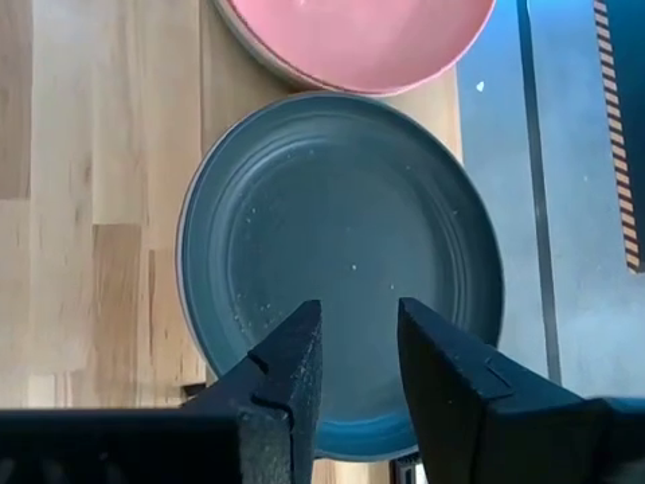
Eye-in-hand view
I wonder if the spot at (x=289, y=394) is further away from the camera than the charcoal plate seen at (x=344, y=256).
no
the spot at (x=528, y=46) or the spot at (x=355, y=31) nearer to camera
the spot at (x=355, y=31)
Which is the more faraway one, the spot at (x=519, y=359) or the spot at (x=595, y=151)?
the spot at (x=595, y=151)
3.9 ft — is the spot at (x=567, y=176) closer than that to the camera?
no
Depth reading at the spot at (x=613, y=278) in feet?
6.5 ft
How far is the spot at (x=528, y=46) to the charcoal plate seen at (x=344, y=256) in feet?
6.8 ft
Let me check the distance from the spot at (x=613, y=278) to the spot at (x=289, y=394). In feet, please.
7.7 ft
